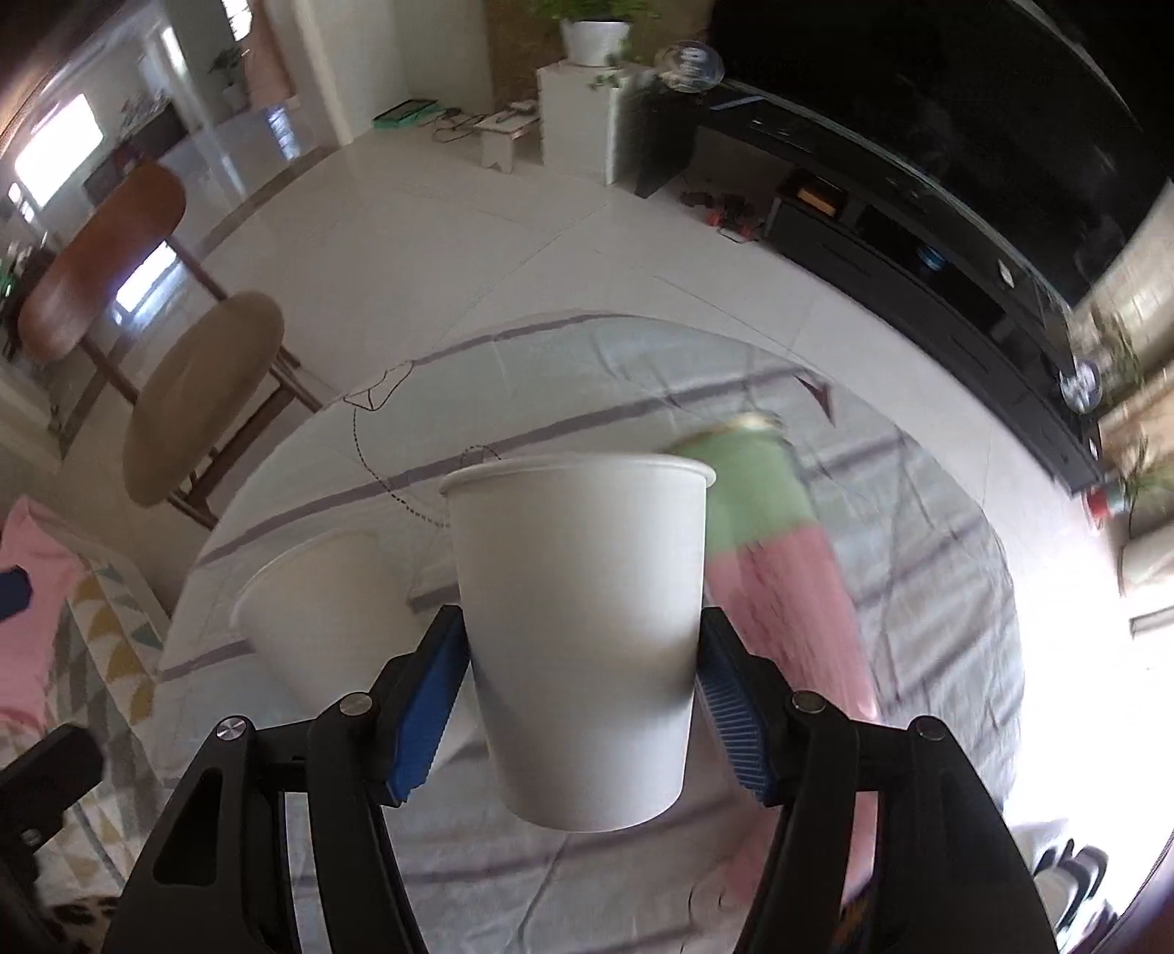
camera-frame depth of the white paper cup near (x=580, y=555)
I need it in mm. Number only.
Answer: 88
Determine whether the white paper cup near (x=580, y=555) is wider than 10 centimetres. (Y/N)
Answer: N
